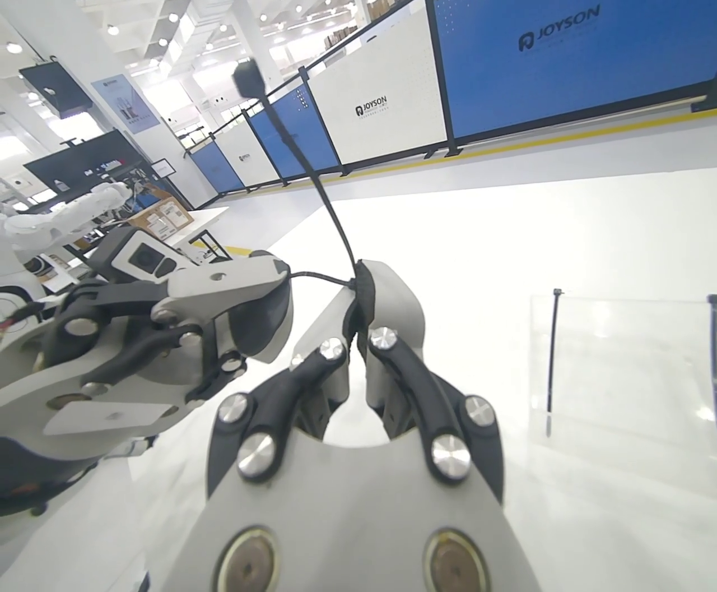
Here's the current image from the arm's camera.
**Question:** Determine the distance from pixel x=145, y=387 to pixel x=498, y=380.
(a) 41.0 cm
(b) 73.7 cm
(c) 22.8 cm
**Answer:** c

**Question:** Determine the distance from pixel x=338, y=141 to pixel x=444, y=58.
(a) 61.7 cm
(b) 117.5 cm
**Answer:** b

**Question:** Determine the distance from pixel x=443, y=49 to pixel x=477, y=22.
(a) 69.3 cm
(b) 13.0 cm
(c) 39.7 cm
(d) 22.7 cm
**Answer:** d

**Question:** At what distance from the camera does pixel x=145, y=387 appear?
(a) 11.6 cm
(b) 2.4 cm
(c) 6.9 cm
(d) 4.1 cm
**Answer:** a

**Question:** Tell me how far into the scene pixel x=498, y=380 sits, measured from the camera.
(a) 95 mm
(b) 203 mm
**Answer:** b

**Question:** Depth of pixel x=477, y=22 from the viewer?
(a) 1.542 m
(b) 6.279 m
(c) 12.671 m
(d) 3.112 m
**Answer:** a

